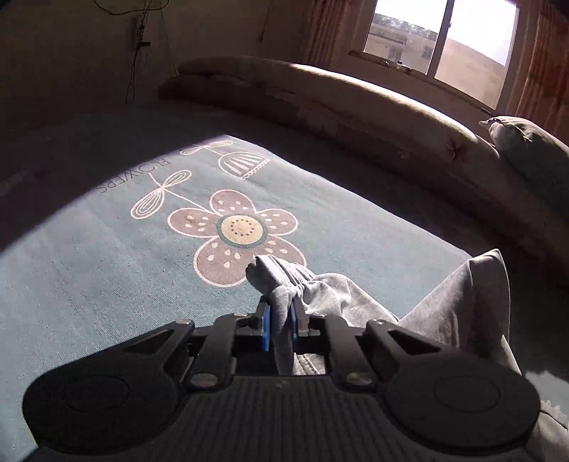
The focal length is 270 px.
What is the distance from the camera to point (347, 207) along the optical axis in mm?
408

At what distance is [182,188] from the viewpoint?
0.355m

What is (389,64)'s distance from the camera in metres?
1.693

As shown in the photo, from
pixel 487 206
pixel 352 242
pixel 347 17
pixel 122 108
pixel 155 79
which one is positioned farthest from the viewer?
pixel 347 17

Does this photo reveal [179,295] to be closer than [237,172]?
Yes

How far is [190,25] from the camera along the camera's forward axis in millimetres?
1161

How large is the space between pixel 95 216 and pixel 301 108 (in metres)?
0.618

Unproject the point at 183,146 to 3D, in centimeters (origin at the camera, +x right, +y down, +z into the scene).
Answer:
(-19.2, -18.2, 47.4)

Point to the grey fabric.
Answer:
(285, 281)

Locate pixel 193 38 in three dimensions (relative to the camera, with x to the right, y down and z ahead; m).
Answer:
(-0.549, -1.265, 1.246)

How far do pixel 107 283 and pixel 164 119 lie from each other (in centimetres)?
54.5

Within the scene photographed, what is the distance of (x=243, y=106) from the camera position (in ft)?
2.486

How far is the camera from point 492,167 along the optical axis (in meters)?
0.480

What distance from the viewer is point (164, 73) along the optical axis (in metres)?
1.235

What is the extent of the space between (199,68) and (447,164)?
89.9 cm

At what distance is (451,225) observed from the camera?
469 mm

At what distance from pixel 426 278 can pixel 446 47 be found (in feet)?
7.494

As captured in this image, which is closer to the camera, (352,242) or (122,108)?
(352,242)
